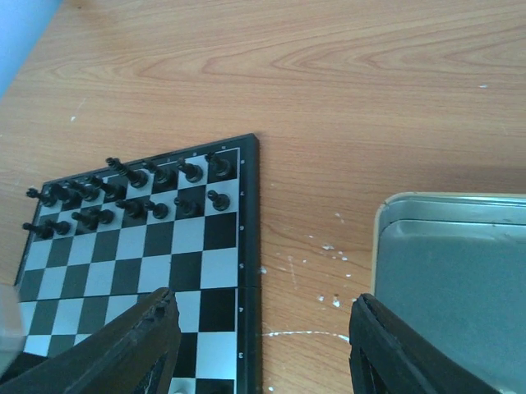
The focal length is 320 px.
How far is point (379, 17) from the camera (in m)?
0.320
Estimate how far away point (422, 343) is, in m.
0.064
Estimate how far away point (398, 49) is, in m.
0.298
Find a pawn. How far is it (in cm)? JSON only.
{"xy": [159, 209], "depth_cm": 29.8}
